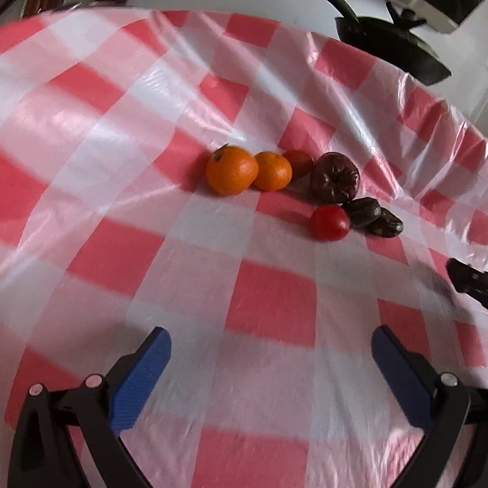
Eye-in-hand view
the tomato @ (329, 223) est. width: 0.04m
the tomato @ (329, 223) to the large dark fruit @ (334, 177) straight line: 0.05m
depth at the tomato @ (329, 223): 0.20m
